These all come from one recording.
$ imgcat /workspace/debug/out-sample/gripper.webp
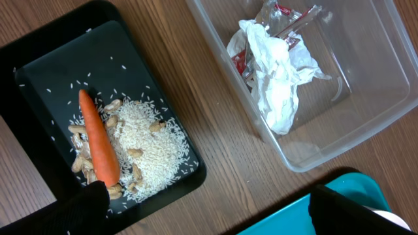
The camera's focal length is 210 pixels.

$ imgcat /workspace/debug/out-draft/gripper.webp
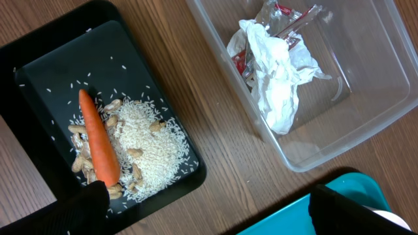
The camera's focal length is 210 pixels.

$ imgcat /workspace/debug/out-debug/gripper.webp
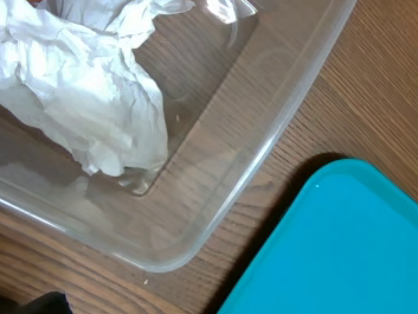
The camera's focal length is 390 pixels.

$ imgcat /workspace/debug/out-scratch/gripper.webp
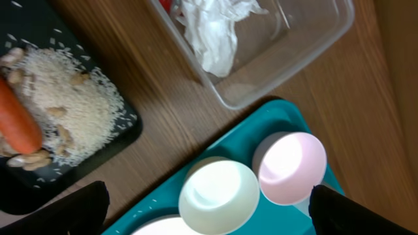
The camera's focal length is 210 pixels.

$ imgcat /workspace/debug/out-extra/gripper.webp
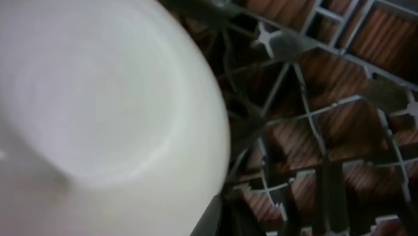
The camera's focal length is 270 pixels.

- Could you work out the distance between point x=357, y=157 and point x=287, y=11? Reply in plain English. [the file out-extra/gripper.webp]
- About 106 millimetres apart.
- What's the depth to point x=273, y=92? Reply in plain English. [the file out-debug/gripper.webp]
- Somewhere near 197 millimetres.
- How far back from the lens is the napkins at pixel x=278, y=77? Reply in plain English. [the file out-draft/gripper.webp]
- Around 254 millimetres.
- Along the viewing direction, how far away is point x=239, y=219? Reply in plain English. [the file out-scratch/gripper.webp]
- Its depth is about 322 millimetres.
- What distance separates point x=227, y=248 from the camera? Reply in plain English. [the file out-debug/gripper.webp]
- Close to 298 millimetres.
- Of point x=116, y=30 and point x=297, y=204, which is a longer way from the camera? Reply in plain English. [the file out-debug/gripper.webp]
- Point x=297, y=204 is further away.
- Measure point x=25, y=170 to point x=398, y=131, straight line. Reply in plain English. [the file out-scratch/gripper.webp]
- 653 millimetres
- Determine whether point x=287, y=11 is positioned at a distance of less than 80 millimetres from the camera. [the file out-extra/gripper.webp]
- No
